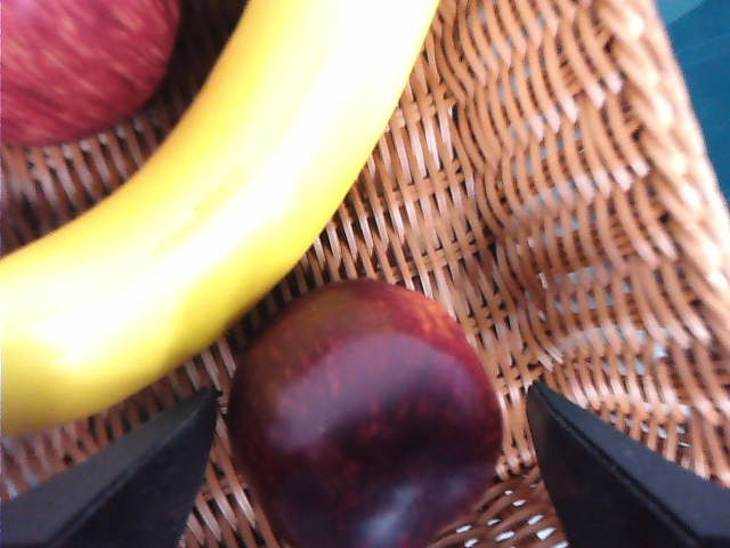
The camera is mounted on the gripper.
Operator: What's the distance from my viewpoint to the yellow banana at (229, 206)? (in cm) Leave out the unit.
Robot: 11.3
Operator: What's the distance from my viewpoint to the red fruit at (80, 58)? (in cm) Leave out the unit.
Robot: 10.5
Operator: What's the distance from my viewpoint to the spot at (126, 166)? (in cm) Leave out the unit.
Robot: 14.9
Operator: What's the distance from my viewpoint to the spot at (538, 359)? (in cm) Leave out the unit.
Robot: 16.3
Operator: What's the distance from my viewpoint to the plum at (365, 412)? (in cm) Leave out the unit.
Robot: 9.6
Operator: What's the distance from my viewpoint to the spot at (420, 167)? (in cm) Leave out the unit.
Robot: 16.3
